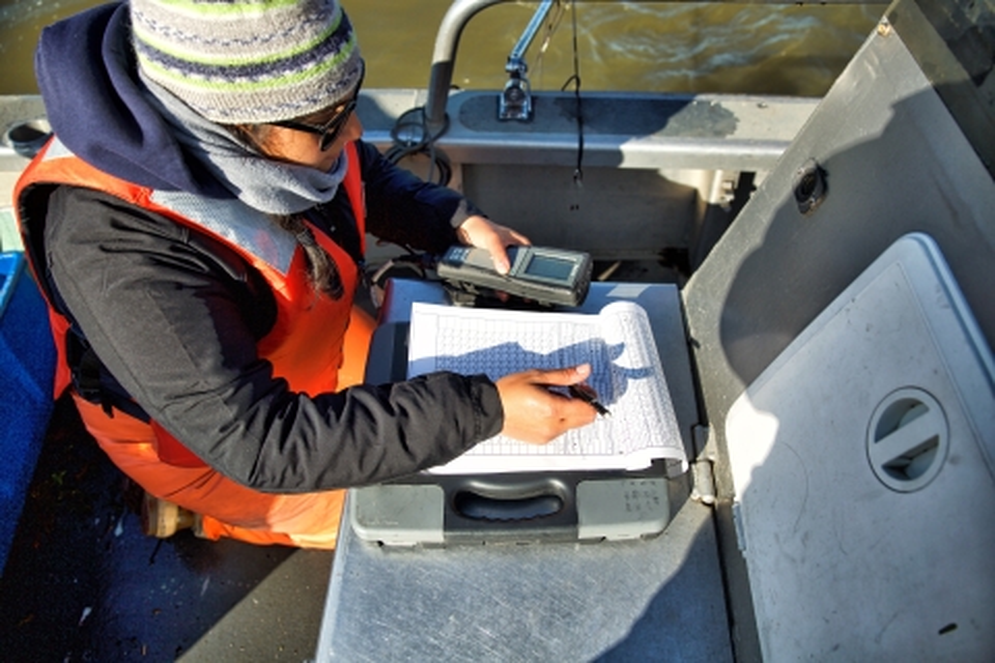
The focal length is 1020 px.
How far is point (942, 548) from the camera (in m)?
0.878
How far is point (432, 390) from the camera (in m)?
1.132
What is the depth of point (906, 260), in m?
0.969
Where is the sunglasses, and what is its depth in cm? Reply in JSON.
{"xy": [330, 125], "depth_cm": 110.8}
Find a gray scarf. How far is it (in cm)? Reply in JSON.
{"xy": [245, 160], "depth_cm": 108.9}
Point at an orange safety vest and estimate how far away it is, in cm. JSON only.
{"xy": [239, 231], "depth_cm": 113.9}
